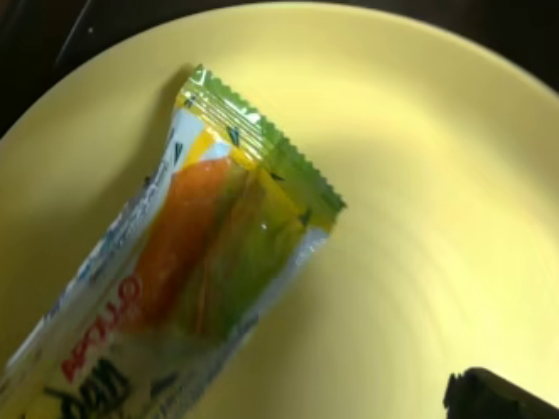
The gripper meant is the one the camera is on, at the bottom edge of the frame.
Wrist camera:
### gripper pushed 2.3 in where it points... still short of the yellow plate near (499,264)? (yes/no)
No.

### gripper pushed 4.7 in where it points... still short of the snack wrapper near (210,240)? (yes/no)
No.

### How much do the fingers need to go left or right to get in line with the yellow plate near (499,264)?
74 mm to the right.

